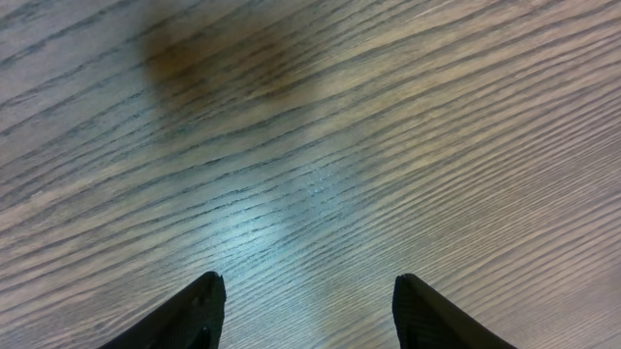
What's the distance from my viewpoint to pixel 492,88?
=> 15.5 centimeters
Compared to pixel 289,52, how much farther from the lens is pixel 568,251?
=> 11.3 centimeters
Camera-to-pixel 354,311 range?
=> 20.7 centimeters
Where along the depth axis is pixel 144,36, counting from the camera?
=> 11.0 centimeters
